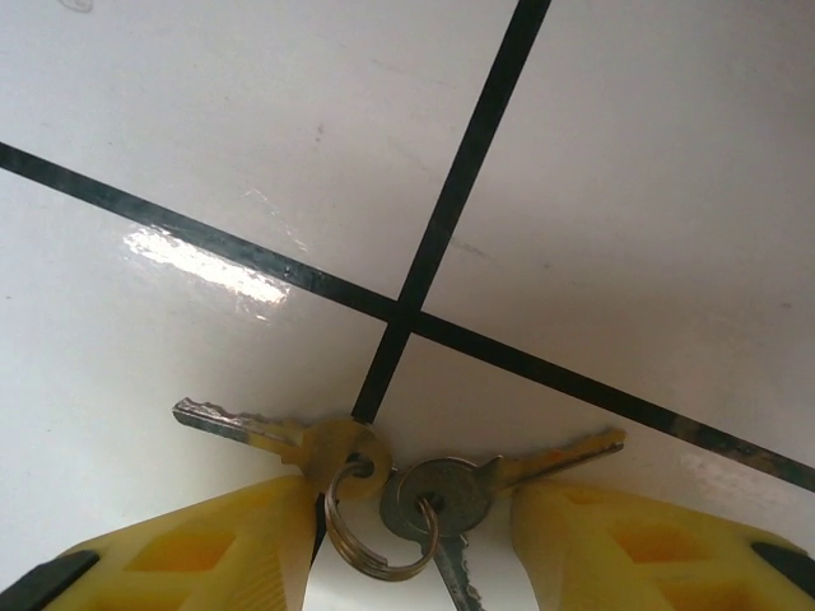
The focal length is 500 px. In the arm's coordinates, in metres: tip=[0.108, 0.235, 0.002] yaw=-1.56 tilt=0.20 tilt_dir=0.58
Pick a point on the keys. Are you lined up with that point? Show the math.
Keys: at (408, 490)
Where the gripper would land: (418, 496)
Offset right in the image ≈ -0.001 m
Offset up in the image ≈ 0.006 m
Image right, in the arm's axes = (cos(yaw), sin(yaw)) = (cos(-1.56), sin(-1.56)) = (0.011, -1.000)
Image up, in the arm's axes = (-sin(yaw), cos(yaw)) = (1.000, 0.011)
Move = offset right × image right + offset up × image up = -0.001 × (0.011, -1.000) + 0.006 × (1.000, 0.011) = (0.006, 0.001) m
Target = tip + move = (0.108, 0.235) + (0.006, 0.001) = (0.114, 0.236) m
Length of the move = √(0.006² + 0.001²) = 0.006 m
Lined up (within 0.02 m)? 0.006 < 0.02, so yes
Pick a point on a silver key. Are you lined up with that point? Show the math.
Silver key: at (439, 503)
Where the gripper would land: (418, 496)
Offset right in the image ≈ 0.005 m
Offset up in the image ≈ 0.004 m
Image right, in the arm's axes = (cos(yaw), sin(yaw)) = (cos(-1.56), sin(-1.56)) = (0.011, -1.000)
Image up, in the arm's axes = (-sin(yaw), cos(yaw)) = (1.000, 0.011)
Move = offset right × image right + offset up × image up = 0.005 × (0.011, -1.000) + 0.004 × (1.000, 0.011) = (0.004, -0.005) m
Target = tip + move = (0.108, 0.235) + (0.004, -0.005) = (0.112, 0.230) m
Length of the move = √(0.004² + (-0.005)²) = 0.006 m
Lined up (within 0.02 m)? 0.006 < 0.02, so yes
